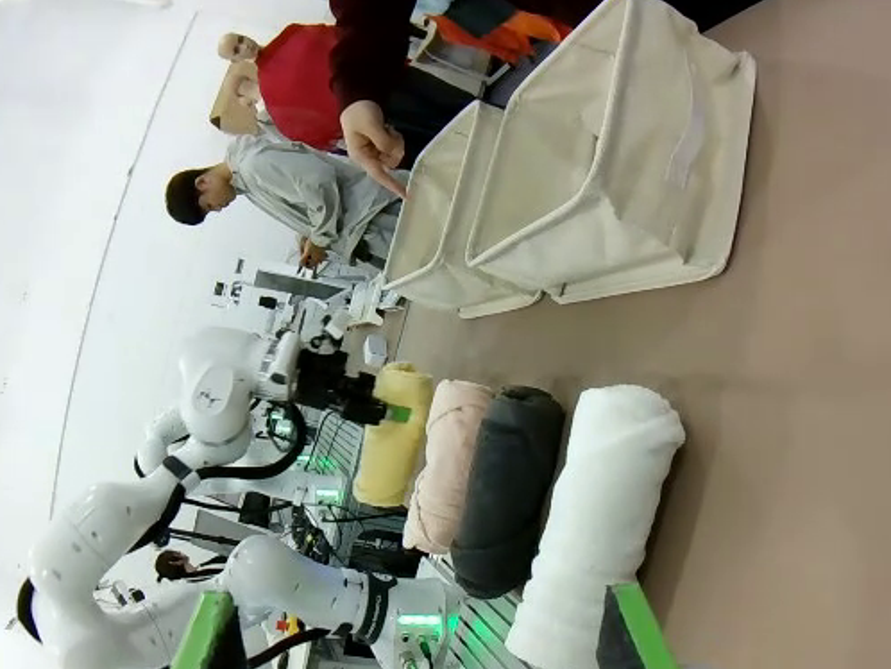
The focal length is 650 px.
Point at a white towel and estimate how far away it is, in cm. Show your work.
Pixel: (594, 510)
Edges: (548, 516), (644, 544)
Size in pixels = √((644 - 548)² + (544 - 516)²) = 100 px
True size ≈ 7.3 cm
Depth = focal length · true size / size in pixels = 650 · 7.3 / 100 = 47.5 cm
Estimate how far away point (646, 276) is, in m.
0.527
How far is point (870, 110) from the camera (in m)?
0.327
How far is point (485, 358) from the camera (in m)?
0.873
